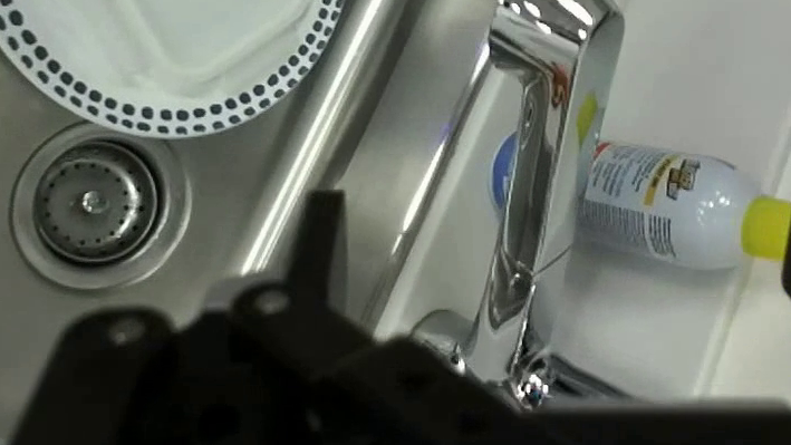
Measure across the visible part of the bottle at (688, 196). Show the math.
Real span ~ 6.3 cm
Endpoints: (675, 263), (697, 155)
Span in pixels = sqrt((697 - 675)**2 + (263 - 155)**2) = 110 px
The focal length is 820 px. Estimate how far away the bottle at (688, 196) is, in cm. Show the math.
Distance = focal length * real span / span in pixels = 820 * 6.3 / 110 = 47.0 cm
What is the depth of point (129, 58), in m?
0.53
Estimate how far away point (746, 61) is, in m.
0.55
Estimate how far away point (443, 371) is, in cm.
9.3
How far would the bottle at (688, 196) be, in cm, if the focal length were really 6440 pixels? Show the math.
Distance = focal length * real span / span in pixels = 6440 * 6.3 / 110 = 368.8 cm
